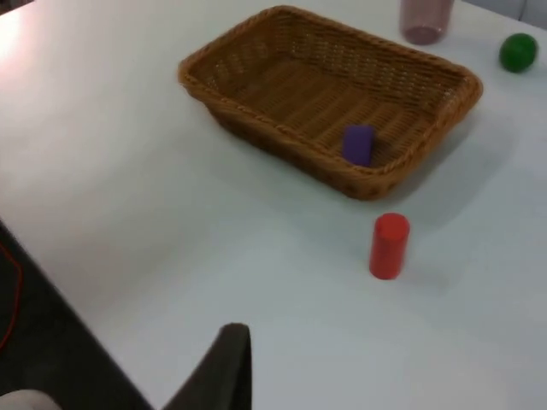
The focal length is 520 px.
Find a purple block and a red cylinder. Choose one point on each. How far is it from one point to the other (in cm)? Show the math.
Purple block: pixel (358, 143), depth ≈ 53.2 cm
Red cylinder: pixel (389, 246), depth ≈ 42.4 cm
Difference in the image plane ≈ 10.0 cm
Depth difference = 53.2 − 42.4 = 10.8 cm
Straight-line distance = √(difference in the image plane² + depth difference²) = √(10.0² + 10.8²) = 14.7 cm
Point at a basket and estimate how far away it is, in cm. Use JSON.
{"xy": [267, 130], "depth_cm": 51.9}
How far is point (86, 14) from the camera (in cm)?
81.8
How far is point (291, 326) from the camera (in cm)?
43.9
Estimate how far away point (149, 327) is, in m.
0.448
